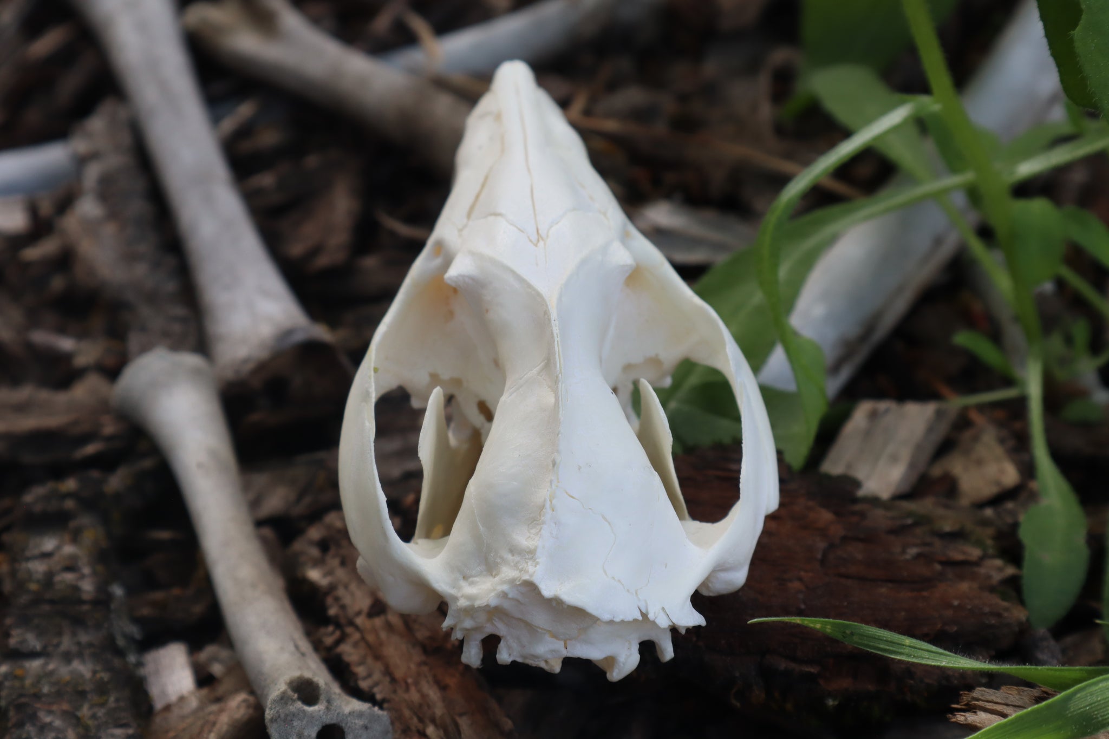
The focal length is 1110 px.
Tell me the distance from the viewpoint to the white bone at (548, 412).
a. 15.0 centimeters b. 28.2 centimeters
a. 15.0 centimeters
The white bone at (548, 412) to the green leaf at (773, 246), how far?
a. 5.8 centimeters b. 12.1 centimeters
a. 5.8 centimeters
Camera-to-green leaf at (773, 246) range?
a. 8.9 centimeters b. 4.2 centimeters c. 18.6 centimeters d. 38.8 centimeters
c. 18.6 centimeters
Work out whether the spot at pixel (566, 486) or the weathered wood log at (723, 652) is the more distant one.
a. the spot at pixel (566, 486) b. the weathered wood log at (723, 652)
b. the weathered wood log at (723, 652)
